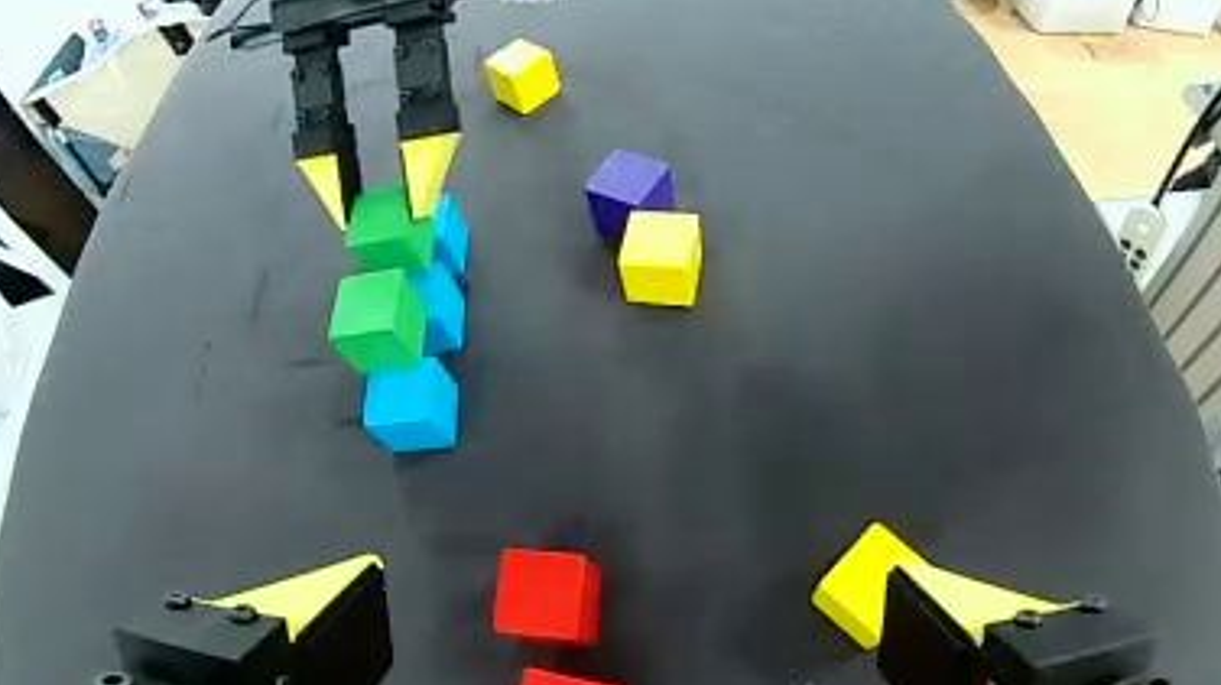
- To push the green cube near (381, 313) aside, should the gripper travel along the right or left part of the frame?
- left
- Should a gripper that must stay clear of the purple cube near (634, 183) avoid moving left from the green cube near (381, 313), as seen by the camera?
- no
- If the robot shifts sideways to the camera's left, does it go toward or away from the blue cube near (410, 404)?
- toward
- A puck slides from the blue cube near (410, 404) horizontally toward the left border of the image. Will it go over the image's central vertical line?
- no
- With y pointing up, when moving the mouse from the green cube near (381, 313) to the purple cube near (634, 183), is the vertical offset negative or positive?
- positive
